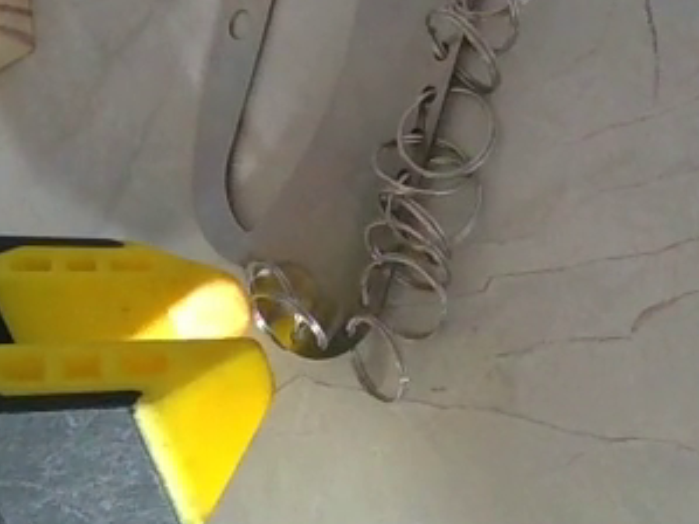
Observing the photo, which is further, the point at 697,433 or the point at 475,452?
the point at 475,452

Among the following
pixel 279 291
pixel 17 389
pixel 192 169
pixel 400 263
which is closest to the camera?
pixel 17 389

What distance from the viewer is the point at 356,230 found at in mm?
231

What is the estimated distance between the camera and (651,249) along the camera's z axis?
0.185 metres

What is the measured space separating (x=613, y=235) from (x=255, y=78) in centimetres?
11.2

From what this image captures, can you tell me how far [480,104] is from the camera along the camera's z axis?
8.25 inches

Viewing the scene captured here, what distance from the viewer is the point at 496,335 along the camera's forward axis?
0.675 ft

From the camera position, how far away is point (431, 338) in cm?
21.6

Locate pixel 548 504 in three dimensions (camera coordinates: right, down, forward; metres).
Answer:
(0.043, 0.052, 0.197)

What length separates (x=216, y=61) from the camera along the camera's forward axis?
0.263 m

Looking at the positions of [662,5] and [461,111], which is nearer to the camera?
[662,5]

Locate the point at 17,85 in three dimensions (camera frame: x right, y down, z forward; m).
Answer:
(-0.117, -0.062, 0.324)

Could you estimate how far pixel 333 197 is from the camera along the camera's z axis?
0.773ft

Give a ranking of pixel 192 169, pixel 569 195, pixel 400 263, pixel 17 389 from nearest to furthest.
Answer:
pixel 17 389 < pixel 569 195 < pixel 400 263 < pixel 192 169

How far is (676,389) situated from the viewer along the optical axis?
0.181 meters

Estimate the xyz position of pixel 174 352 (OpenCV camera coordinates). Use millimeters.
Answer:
(-36, 19, 192)

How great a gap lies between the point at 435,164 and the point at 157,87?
0.104 metres

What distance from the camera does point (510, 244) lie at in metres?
0.204

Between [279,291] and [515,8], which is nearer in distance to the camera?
[515,8]

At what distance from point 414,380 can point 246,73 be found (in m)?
0.099

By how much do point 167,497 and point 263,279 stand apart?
80mm

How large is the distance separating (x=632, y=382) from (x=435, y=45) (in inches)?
3.53
